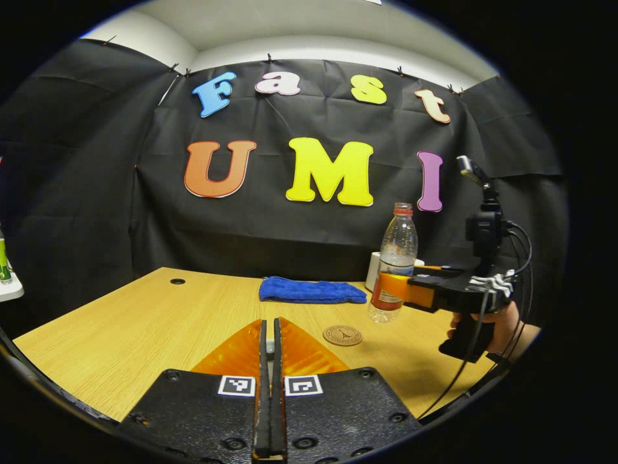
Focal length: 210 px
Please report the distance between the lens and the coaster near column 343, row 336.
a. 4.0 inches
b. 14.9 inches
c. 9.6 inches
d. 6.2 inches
b
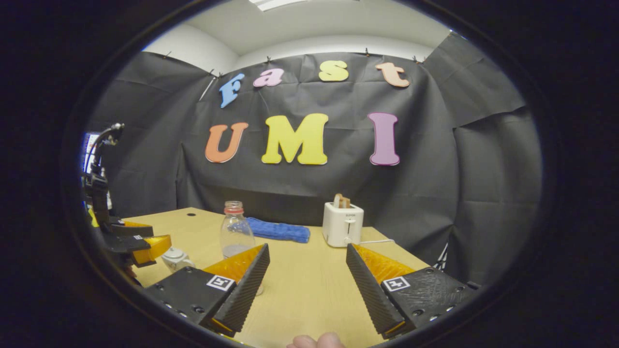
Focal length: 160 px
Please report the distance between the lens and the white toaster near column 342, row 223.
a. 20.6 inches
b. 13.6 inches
a
